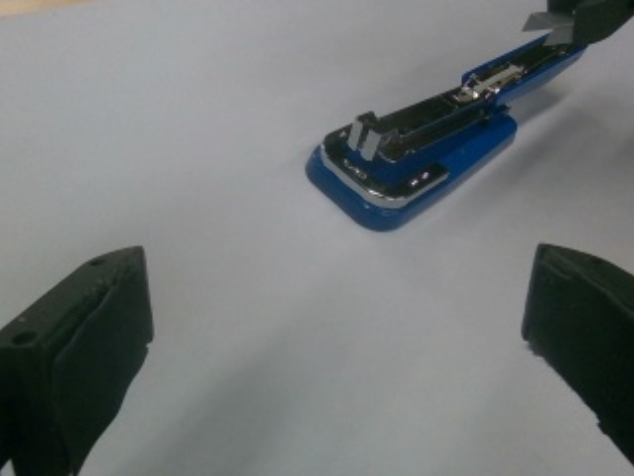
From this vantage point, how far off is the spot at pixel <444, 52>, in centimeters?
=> Maybe 32.9 cm.
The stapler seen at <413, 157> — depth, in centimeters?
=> Roughly 21.3 cm.
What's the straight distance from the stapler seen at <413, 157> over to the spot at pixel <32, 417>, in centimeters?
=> Looks like 18.9 cm.
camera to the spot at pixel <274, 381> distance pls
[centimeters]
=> 14.9 cm, roughly.
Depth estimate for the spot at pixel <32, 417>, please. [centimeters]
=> Roughly 5.9 cm.
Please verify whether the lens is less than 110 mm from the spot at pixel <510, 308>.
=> No.
